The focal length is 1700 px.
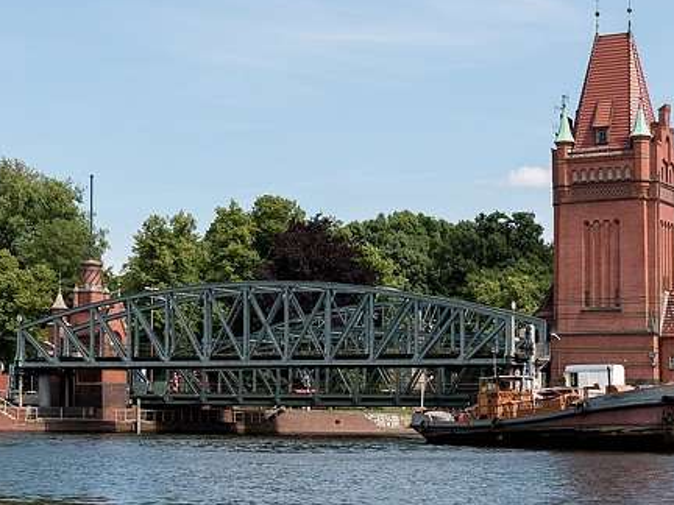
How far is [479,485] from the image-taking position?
65132mm

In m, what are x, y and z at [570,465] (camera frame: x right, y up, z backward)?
(10.60, -9.68, -77.16)

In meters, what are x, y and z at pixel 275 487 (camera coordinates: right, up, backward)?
(-2.34, -8.90, -64.60)

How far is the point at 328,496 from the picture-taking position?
2367 inches

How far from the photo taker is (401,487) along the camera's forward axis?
212 feet

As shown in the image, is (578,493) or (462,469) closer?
(578,493)

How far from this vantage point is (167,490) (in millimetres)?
62867

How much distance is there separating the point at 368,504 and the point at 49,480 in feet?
51.9

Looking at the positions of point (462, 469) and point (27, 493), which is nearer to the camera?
point (27, 493)

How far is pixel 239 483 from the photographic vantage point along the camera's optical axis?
2618 inches

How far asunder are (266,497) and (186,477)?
425 inches

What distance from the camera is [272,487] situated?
6460 cm

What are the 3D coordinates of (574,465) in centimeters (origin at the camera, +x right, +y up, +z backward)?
(1081, -967, -7709)

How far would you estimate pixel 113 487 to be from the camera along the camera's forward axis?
64099 millimetres

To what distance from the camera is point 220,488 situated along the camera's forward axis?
63.9 m

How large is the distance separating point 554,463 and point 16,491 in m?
27.7

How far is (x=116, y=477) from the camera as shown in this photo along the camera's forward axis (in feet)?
227

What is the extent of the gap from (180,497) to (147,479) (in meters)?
9.47

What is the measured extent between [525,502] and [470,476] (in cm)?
1345

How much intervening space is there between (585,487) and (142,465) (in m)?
23.2
